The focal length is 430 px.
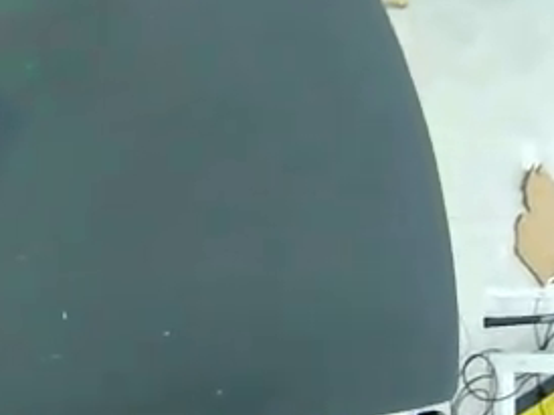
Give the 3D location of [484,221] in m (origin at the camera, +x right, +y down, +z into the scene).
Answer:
(0.706, 0.021, 1.310)

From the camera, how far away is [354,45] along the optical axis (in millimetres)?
436

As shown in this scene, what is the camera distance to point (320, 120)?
1.296 ft

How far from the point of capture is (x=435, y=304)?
362mm

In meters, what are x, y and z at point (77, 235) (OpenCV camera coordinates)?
(-0.163, 0.021, 0.321)

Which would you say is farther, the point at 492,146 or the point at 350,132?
the point at 492,146

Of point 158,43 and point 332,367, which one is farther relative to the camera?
point 158,43

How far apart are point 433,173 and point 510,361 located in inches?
42.59

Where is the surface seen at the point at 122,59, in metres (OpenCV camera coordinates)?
(-0.143, -0.151, 0.383)

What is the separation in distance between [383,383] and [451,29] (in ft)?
5.507

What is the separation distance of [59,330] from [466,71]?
65.64 inches

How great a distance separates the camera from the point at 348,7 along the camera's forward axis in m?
0.456

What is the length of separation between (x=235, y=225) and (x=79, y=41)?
25.4cm

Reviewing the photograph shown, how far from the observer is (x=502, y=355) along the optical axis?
1.166m

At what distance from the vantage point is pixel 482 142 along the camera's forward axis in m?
1.411

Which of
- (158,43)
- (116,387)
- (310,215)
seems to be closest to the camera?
(116,387)

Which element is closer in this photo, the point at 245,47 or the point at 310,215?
the point at 310,215

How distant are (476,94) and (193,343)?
1.551 meters

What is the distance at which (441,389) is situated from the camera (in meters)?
0.342

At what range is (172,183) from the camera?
0.350 m

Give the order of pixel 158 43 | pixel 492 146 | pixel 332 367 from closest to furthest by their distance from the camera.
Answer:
pixel 332 367
pixel 158 43
pixel 492 146

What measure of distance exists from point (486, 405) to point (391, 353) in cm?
107.2

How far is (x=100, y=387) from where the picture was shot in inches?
11.32
